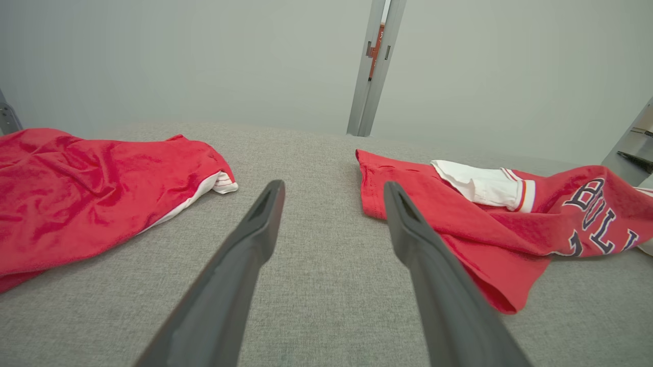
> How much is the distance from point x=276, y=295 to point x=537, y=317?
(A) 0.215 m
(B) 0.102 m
(A)
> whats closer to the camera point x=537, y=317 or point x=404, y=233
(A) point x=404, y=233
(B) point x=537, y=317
(A)
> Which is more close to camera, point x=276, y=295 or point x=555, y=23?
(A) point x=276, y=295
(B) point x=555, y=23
(A)
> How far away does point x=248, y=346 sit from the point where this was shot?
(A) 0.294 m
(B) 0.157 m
(B)
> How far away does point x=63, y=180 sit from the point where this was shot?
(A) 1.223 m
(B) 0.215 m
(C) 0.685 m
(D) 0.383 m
(B)
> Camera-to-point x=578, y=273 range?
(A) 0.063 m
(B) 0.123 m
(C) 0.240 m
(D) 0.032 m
(C)
